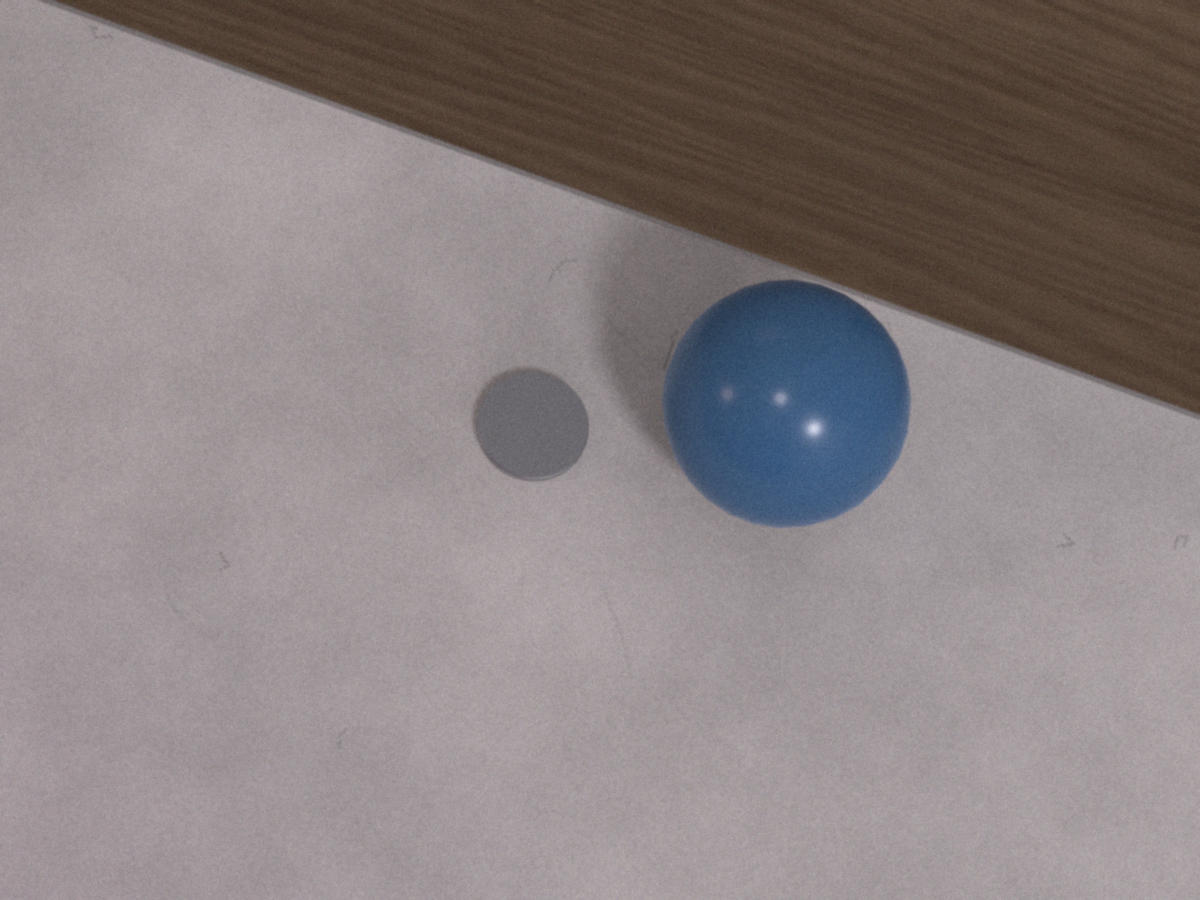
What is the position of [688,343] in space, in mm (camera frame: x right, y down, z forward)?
(15, -18, 432)

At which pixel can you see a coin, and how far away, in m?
[532, 426], 0.453 m

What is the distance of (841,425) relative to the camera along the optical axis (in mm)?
420

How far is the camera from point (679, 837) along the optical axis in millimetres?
436

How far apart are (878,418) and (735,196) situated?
3.103ft

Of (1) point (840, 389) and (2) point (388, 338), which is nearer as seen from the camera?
(1) point (840, 389)

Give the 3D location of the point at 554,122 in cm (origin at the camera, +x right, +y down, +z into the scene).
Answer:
(-2.4, -17.5, 136.0)

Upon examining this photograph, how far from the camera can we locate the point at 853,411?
42.1cm

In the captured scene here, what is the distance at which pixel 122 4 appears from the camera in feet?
4.420

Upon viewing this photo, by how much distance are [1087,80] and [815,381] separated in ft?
3.404

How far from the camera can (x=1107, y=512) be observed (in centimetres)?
46.5

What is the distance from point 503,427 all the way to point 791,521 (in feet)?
0.183

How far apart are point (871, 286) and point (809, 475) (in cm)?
94.3

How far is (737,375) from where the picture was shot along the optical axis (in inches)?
16.58

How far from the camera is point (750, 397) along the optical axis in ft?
1.377

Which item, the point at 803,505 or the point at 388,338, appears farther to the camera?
the point at 388,338

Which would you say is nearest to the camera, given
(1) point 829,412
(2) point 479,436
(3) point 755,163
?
(1) point 829,412

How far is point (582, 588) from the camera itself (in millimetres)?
447
